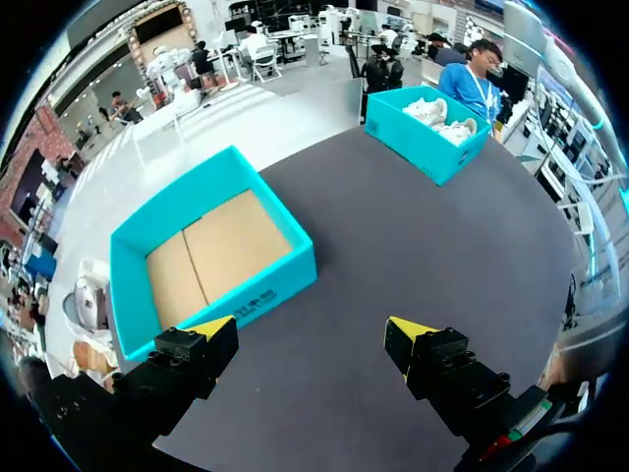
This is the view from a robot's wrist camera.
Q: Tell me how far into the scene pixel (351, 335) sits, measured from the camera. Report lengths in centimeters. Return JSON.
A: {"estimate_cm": 33.4}
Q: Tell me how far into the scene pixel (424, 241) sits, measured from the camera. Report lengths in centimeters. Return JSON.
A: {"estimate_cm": 40.7}
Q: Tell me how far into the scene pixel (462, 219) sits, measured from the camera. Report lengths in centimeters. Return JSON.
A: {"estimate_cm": 42.5}
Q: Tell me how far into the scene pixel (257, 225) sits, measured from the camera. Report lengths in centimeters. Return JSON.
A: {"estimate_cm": 44.5}
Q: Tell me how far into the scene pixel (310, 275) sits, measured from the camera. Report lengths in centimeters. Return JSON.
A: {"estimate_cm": 34.7}
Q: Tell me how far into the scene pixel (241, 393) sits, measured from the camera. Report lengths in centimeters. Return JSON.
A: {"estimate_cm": 29.0}
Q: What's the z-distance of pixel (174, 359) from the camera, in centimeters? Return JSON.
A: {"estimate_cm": 5.8}
